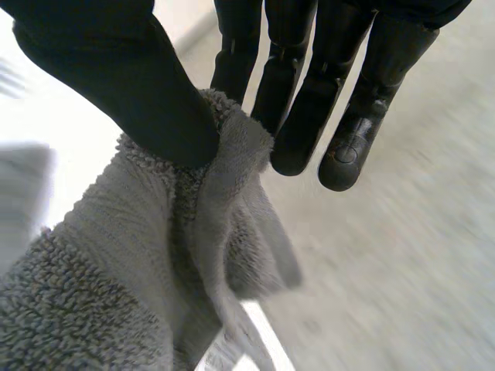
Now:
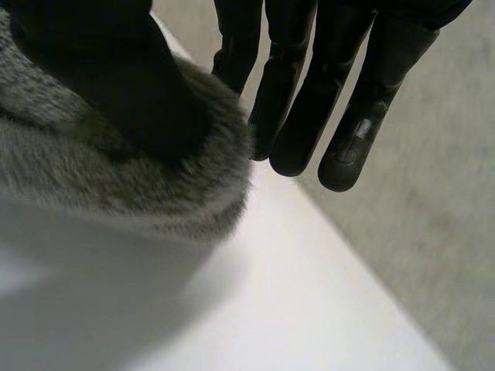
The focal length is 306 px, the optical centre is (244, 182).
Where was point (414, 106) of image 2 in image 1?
[394, 256]
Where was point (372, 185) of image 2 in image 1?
[347, 335]
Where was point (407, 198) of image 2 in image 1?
[384, 357]
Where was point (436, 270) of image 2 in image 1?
out of view
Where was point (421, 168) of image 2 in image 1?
[400, 326]
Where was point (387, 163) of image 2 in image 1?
[364, 312]
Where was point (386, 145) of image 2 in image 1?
[364, 292]
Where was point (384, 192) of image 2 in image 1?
[359, 344]
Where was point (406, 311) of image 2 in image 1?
out of view
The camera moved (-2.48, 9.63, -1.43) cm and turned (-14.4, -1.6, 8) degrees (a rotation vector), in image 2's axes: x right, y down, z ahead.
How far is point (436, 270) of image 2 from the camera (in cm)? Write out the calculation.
Match in image 1: out of view, so can't triangulate
Depth ≈ 56.1 cm
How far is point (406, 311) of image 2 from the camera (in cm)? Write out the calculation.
Match in image 1: out of view, so can't triangulate
Depth ≈ 59.0 cm
